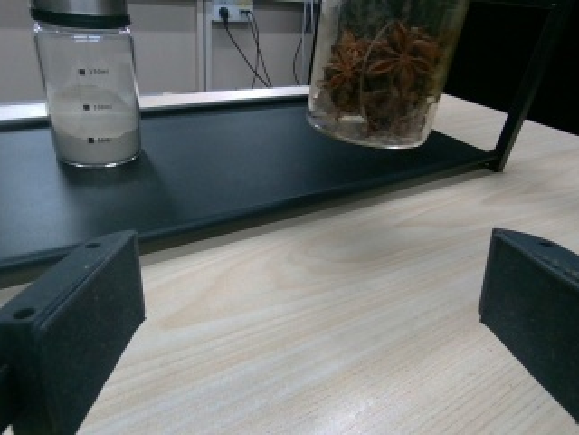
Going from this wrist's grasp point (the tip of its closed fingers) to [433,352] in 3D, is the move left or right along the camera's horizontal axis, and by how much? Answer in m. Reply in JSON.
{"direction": "right", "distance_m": 0.054}

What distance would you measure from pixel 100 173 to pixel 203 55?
1.50 metres

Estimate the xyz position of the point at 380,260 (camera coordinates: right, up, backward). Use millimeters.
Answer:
(51, -24, -222)

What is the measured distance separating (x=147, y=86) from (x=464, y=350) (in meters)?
1.65

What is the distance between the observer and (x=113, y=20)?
227 millimetres

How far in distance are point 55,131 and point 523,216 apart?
327 millimetres

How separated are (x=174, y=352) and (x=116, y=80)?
0.18 metres

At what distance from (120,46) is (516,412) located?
0.27 meters

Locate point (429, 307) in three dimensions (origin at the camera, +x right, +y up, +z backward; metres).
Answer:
(0.068, -0.044, -0.193)

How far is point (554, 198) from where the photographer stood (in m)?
0.32

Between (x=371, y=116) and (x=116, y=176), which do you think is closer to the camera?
(x=371, y=116)

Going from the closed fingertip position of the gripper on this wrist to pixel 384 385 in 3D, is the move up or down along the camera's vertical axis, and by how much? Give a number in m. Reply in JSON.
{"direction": "down", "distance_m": 0.057}

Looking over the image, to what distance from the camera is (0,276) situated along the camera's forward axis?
0.17m

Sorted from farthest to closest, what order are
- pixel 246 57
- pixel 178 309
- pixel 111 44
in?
1. pixel 246 57
2. pixel 111 44
3. pixel 178 309

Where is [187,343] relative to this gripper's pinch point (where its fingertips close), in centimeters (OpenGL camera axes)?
(-4.9, -4.4, -4.6)

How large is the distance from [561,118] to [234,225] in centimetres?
87.9

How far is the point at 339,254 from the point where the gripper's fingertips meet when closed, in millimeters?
111

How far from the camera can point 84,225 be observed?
207 mm

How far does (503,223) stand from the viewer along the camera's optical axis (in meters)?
0.27

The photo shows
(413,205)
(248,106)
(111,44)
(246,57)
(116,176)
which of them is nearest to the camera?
(111,44)

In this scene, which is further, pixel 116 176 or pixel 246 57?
pixel 246 57

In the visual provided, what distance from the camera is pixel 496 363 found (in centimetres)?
16.6

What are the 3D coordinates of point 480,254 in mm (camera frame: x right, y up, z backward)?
(114, -22, -236)

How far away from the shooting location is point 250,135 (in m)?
0.35

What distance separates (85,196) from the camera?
0.23 metres

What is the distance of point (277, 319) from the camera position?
17.6 centimetres

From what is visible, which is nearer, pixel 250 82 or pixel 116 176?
pixel 116 176
